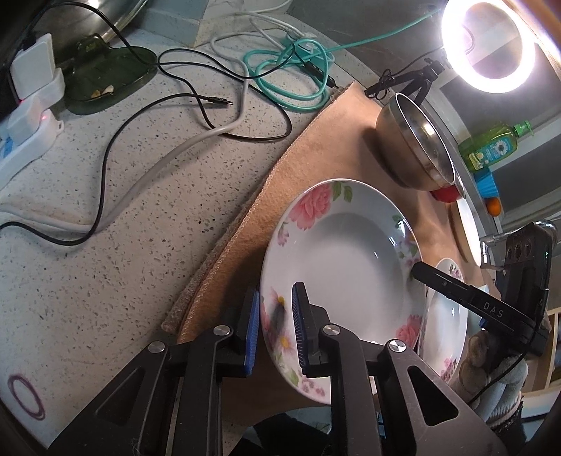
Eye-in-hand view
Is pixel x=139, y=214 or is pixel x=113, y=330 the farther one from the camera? pixel x=139, y=214
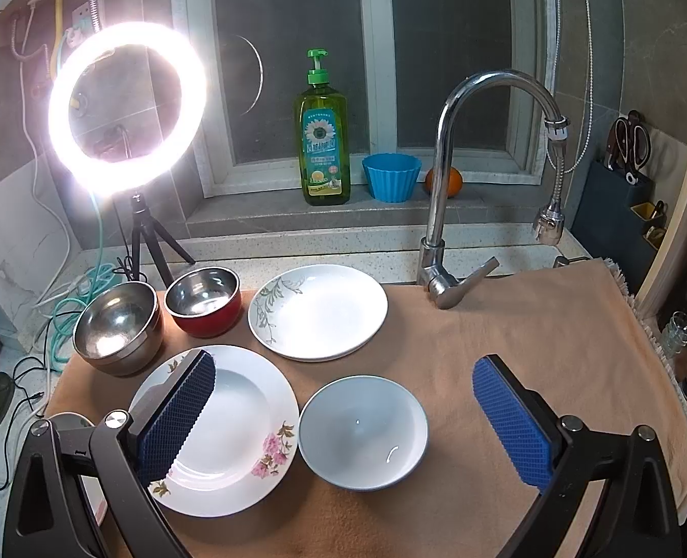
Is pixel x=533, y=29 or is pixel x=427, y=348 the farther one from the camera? pixel x=533, y=29
